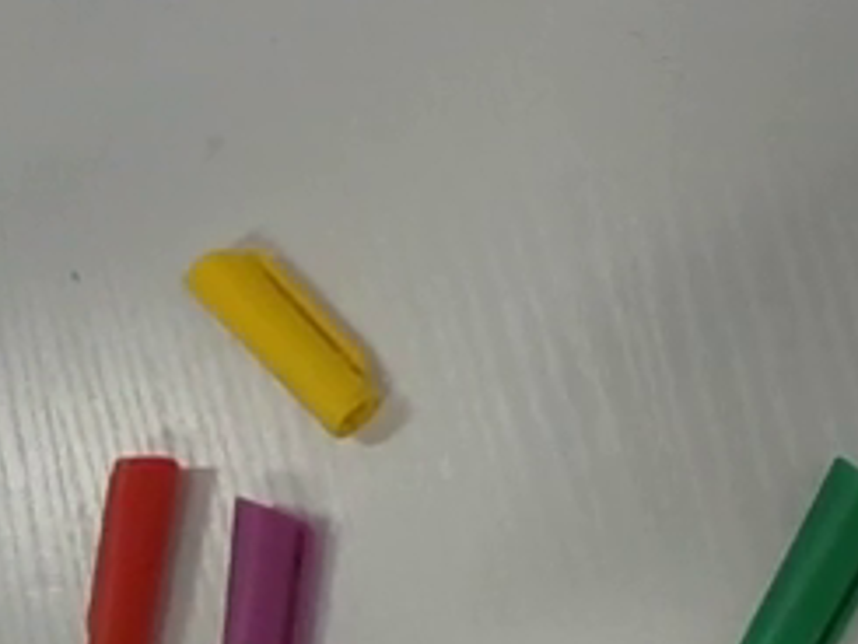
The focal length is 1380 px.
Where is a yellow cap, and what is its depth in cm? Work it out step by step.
Pixel: (239, 288)
Edge pixels: (210, 252), (374, 416)
Size in pixels = √((374 − 210)² + (416 − 252)²) = 232 px
True size ≈ 4.3 cm
Distance from the camera = focal length × true size ÷ size in pixels = 1380 × 4.3 ÷ 232 = 25.6 cm
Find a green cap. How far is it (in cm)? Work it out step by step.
Pixel: (849, 533)
Edge pixels: (777, 568), (855, 608)
Size in pixels = √((855 − 777)² + (608 − 568)²) = 88 px
True size ≈ 1.4 cm
Distance from the camera = focal length × true size ÷ size in pixels = 1380 × 1.4 ÷ 88 = 22.0 cm
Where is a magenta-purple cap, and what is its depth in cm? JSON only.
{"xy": [271, 537], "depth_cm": 24.5}
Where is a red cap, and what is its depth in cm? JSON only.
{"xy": [148, 484], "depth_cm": 25.1}
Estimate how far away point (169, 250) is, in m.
0.262
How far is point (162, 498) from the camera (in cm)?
25.3
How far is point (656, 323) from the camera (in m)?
0.238
